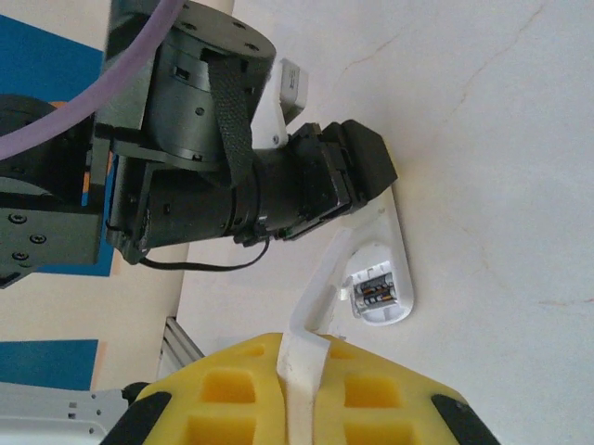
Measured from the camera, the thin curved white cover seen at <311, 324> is 7.8 cm away.
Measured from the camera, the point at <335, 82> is 39.7 cm away.
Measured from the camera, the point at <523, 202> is 21.8 cm away.
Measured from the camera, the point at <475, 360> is 22.8 cm away.
